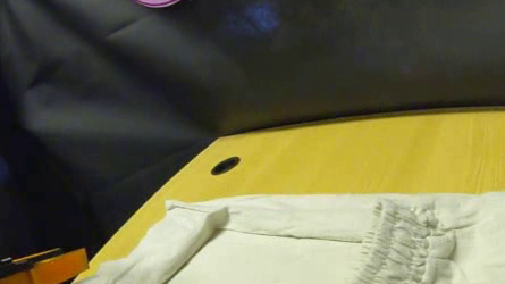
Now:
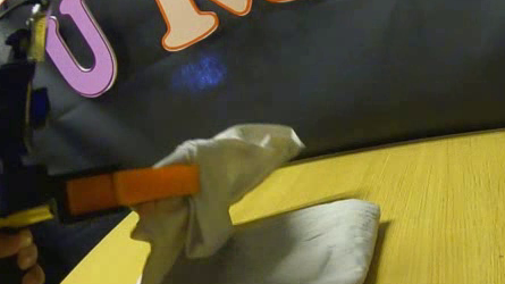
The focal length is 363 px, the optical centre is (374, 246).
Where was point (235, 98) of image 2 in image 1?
[389, 15]
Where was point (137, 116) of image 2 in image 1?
[230, 26]
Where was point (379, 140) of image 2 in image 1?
out of view
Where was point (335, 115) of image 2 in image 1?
out of view
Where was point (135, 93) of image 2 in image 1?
out of view
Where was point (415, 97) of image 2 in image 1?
out of view
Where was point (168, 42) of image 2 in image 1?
out of view
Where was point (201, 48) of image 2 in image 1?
out of view
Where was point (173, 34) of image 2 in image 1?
out of view
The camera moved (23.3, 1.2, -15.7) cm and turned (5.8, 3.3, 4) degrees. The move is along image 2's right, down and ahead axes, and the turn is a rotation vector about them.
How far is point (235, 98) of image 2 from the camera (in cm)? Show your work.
In image 1: (389, 15)
Lens distortion: too large to triangulate
Depth ~ 57.3 cm
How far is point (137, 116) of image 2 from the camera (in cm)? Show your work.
In image 1: (230, 26)
Lens distortion: too large to triangulate
Depth ~ 59.5 cm
